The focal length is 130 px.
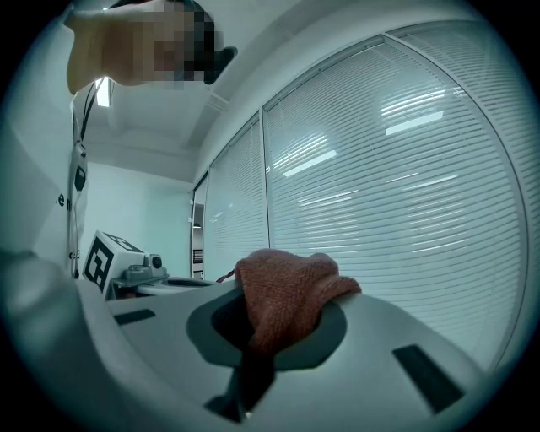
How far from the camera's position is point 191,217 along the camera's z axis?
205.2 cm

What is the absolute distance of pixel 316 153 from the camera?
52.9 centimetres

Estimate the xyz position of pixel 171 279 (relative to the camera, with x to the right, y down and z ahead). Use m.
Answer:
(-0.132, 0.088, 0.134)

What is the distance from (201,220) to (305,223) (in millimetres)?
2136

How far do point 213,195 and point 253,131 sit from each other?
0.78 meters

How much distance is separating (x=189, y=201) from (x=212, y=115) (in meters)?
1.56

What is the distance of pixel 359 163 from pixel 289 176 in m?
0.33

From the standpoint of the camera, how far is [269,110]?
2.727 ft

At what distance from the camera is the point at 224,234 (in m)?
1.01

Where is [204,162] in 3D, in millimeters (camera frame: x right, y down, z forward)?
(-995, -776, 1717)

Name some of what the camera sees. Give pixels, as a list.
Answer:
- cloth [287, 291]

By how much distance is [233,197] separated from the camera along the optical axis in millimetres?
991

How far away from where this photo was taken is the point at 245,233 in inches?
31.96

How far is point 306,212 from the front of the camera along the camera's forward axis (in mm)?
537

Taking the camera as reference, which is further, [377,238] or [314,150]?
[314,150]

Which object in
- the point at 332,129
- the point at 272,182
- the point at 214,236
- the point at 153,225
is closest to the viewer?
the point at 332,129

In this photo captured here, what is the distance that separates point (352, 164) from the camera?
41.4 centimetres

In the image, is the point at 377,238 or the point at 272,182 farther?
the point at 272,182
